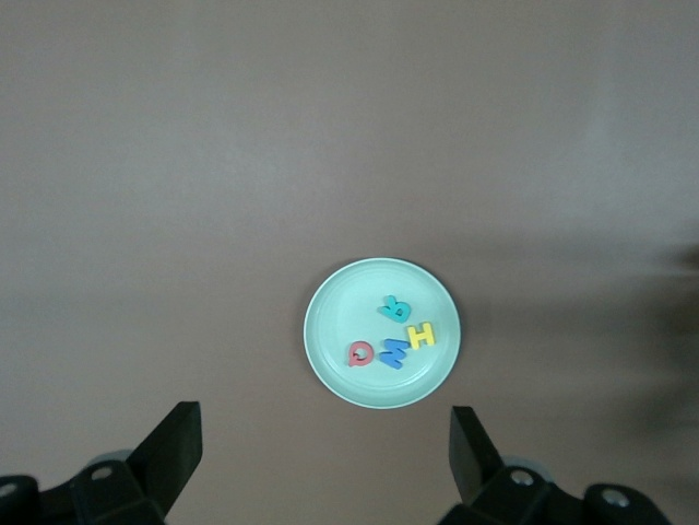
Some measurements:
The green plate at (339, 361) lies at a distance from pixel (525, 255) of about 28.1 centimeters.
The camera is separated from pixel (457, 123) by 52.5 centimeters.
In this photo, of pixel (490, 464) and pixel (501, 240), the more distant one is pixel (501, 240).
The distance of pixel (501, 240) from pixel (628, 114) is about 21.4 centimeters.
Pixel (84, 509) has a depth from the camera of 9.1 centimeters.
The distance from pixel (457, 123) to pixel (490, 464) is 48.1 centimeters.
